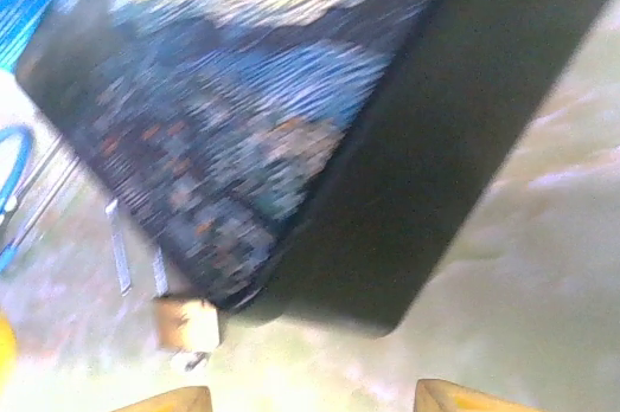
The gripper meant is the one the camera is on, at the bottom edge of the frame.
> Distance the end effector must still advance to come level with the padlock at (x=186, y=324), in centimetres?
11.1
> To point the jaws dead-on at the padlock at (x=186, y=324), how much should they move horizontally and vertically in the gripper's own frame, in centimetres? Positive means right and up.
-5.8, -6.4
